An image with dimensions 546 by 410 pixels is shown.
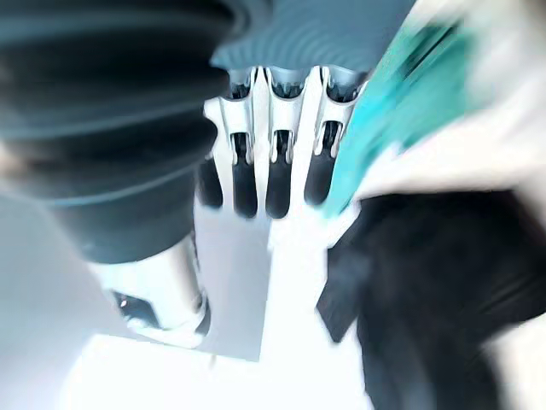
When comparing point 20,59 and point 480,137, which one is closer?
point 20,59

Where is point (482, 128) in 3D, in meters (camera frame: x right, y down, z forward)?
(0.206, -0.082, 0.246)

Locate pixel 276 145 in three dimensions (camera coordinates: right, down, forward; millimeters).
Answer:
(6, -39, 146)

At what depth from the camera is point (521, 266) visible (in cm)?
17.6

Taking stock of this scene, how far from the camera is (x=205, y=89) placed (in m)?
0.05

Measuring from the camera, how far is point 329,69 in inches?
2.98

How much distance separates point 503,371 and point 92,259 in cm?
23.2

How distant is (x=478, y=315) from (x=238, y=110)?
0.21 metres

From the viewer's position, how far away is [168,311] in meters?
0.09

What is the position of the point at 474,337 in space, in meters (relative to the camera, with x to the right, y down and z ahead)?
(0.143, 0.085, 0.176)

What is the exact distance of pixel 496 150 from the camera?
231 mm

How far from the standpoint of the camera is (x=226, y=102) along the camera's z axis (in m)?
0.13

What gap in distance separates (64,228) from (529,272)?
253mm

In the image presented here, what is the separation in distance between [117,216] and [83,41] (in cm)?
4.2

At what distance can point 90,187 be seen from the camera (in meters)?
0.05

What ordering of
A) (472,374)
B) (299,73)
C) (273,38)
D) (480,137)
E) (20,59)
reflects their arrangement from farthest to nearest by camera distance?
(480,137)
(472,374)
(299,73)
(273,38)
(20,59)

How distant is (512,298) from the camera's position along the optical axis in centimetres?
17.1

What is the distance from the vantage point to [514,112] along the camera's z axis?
0.760ft

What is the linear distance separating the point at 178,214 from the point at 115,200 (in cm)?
1.9

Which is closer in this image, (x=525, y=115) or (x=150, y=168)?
(x=150, y=168)

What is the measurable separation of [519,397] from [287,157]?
0.646 feet

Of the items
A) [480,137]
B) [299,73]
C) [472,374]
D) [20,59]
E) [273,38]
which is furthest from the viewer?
[480,137]

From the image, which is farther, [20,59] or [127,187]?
[127,187]
